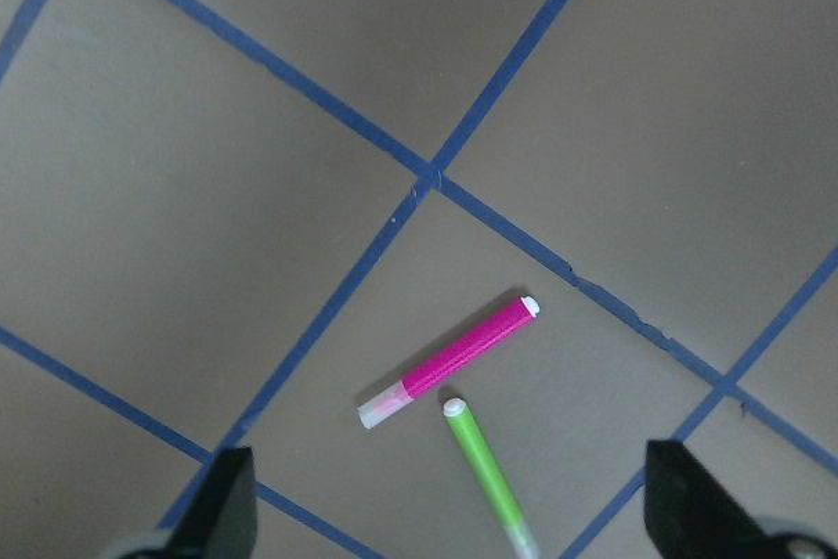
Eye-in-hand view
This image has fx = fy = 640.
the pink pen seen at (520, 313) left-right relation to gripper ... Right.
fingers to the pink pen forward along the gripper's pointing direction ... 22 centimetres.
